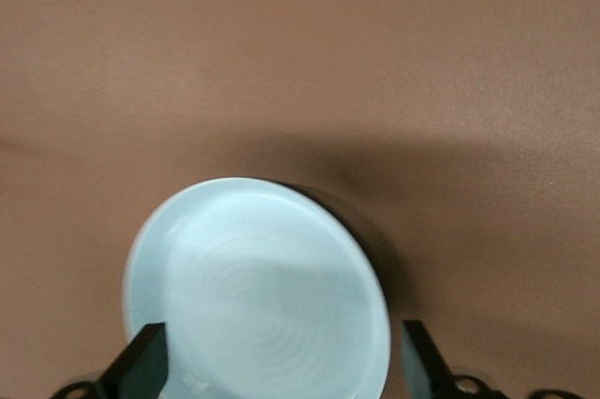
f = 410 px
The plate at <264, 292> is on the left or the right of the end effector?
left

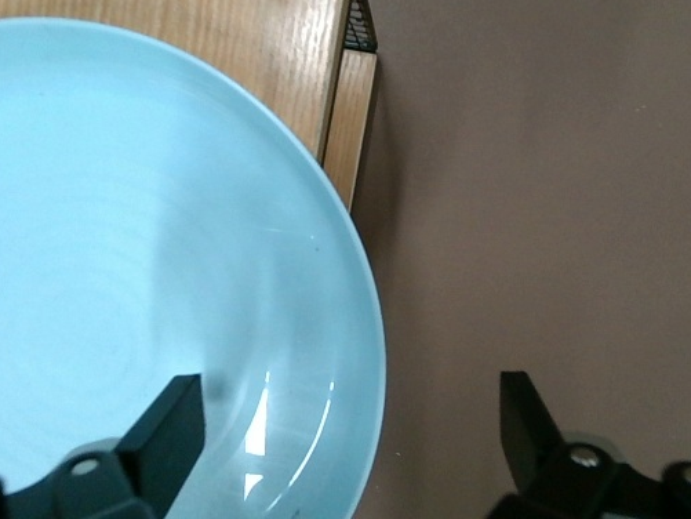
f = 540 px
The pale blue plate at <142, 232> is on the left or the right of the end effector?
left

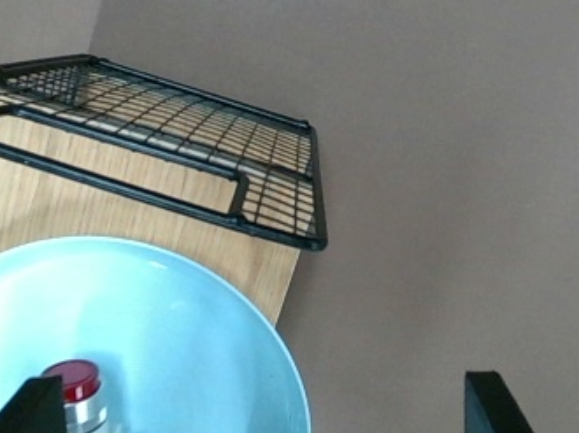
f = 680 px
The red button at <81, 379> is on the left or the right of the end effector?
left

